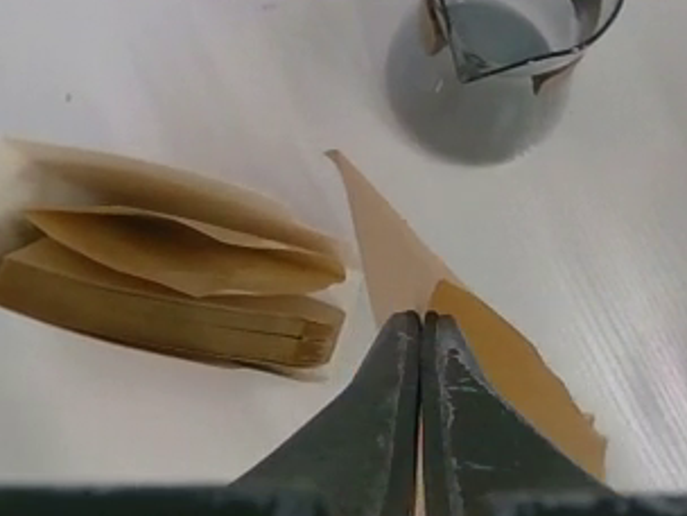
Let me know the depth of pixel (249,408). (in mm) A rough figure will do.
413 mm

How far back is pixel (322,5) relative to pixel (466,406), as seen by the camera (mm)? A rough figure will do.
335 mm

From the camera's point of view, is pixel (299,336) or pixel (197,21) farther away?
pixel (197,21)

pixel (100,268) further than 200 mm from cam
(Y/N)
Y

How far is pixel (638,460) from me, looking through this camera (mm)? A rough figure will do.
411 mm

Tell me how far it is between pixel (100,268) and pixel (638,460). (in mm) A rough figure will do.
260 mm

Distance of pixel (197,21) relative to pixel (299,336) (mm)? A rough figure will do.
171 mm

